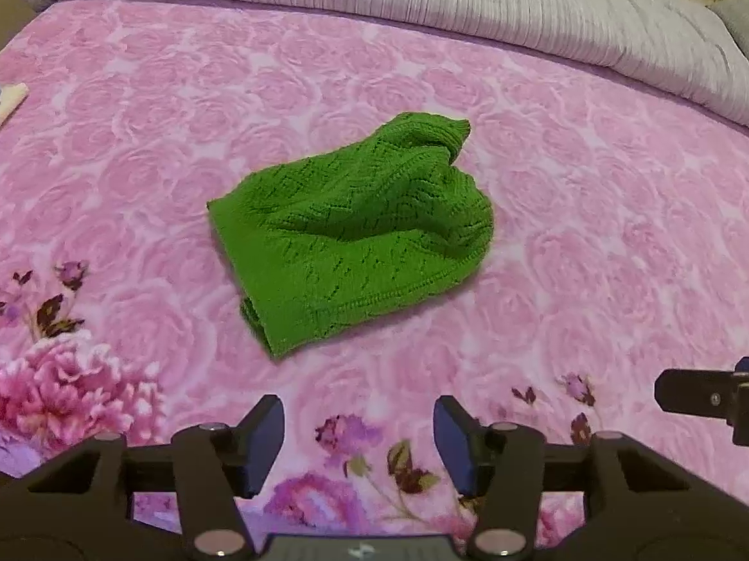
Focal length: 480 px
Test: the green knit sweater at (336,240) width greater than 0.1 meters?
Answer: Yes.
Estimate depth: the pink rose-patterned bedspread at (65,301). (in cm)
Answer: It's about 47.6 centimeters away.
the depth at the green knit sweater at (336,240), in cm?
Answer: It's 54.9 centimeters away.
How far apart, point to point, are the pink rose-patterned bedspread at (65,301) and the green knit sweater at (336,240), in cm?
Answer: Looks like 32.7 centimeters.
